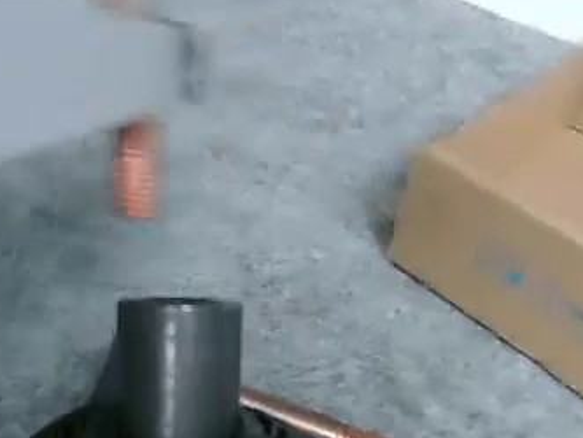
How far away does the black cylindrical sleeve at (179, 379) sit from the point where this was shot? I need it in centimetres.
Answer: 11.3 centimetres
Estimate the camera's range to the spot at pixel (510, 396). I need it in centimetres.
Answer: 26.1 centimetres
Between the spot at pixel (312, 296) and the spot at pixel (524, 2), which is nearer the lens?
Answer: the spot at pixel (312, 296)
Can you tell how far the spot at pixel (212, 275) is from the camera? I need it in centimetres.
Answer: 28.1 centimetres
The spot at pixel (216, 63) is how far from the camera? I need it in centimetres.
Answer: 39.5 centimetres
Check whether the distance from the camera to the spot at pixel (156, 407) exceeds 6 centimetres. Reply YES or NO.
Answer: YES
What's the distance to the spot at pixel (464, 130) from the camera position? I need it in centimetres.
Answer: 28.8 centimetres
